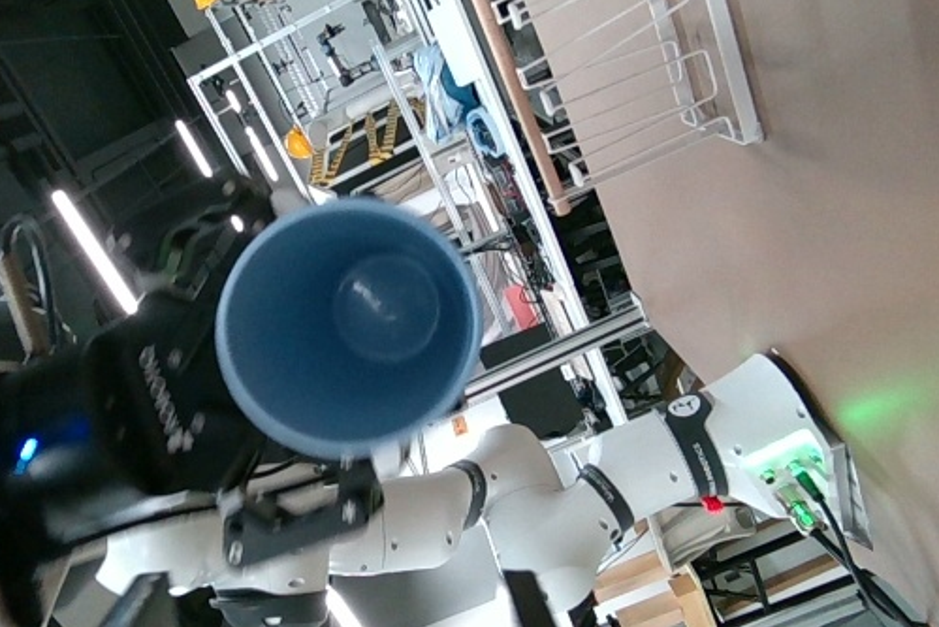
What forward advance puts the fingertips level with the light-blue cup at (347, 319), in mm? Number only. 69
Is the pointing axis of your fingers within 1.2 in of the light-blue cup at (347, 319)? no
